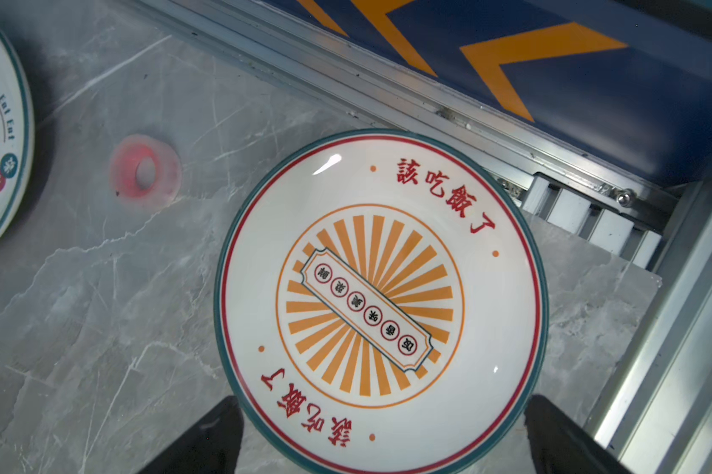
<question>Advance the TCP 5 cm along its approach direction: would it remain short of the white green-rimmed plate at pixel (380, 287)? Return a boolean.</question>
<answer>True</answer>
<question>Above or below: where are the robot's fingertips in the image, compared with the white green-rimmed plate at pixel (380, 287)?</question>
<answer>Below</answer>
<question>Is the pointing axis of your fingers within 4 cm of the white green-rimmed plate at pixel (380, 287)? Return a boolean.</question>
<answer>True</answer>
